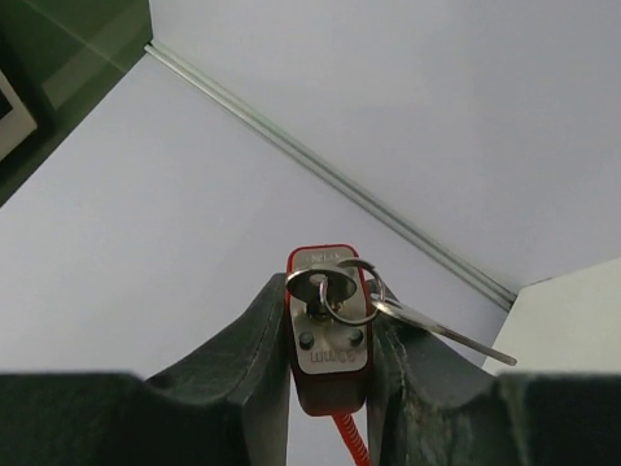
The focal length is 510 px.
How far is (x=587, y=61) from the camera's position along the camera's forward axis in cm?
52.6

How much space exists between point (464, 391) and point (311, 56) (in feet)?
2.592

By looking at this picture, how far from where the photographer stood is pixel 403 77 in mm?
713

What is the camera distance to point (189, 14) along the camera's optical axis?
2.970ft

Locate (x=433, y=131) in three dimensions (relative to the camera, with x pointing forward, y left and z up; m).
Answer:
(0.772, -0.190, 0.156)

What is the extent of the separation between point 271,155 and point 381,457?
3.269 ft

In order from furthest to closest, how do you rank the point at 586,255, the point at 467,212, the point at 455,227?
the point at 455,227
the point at 467,212
the point at 586,255

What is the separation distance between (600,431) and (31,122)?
2748 millimetres

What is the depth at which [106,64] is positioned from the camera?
94.42 inches

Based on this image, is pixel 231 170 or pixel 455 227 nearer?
pixel 455 227

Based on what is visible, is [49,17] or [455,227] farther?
[49,17]

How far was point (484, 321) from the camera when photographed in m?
1.057

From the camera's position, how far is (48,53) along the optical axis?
7.137ft

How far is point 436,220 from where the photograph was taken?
983 mm

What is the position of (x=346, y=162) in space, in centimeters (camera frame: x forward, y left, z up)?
(100.8, -7.3, 13.9)

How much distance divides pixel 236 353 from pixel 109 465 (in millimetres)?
52

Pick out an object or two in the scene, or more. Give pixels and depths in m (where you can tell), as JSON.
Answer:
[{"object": "red cable lock", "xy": [328, 344]}, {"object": "key", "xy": [331, 286], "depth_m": 0.117}]

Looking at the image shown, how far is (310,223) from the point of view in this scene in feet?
3.431
